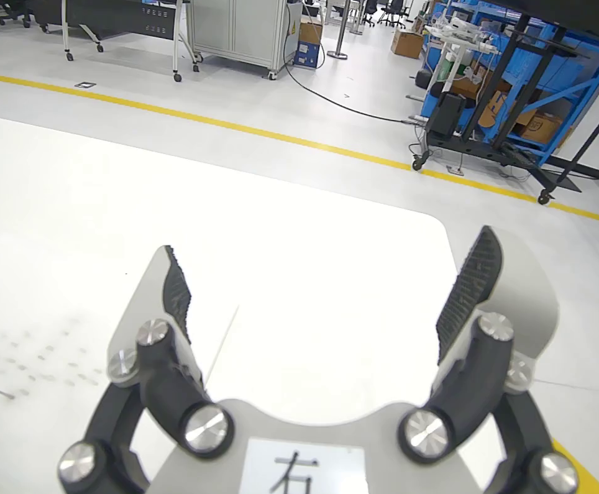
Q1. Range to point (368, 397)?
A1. 29 centimetres.

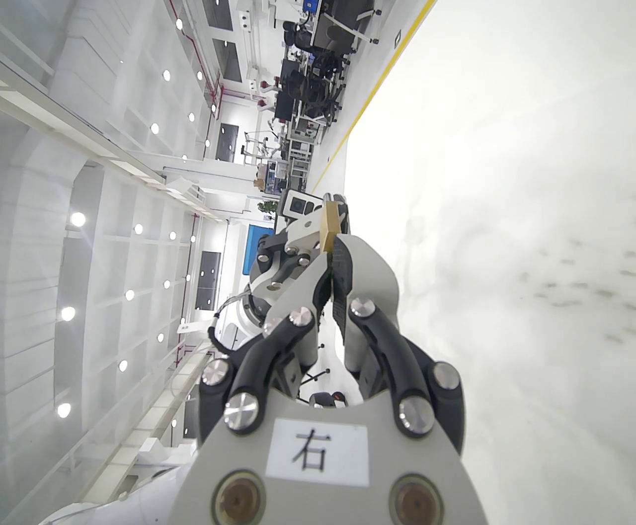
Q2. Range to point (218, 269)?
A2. 591 centimetres.

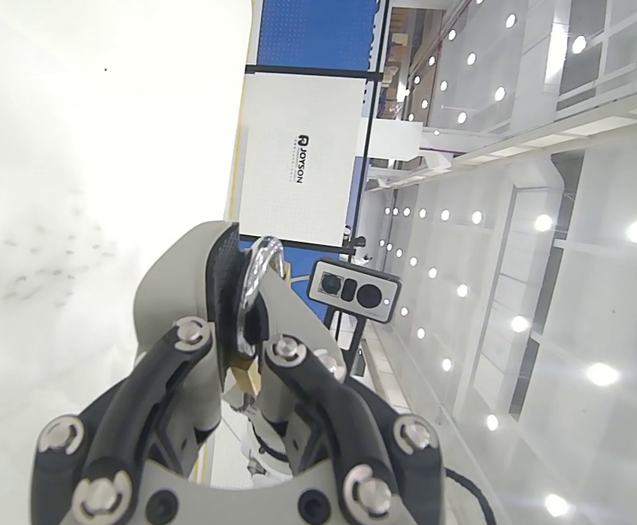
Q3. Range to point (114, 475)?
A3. 6 centimetres.

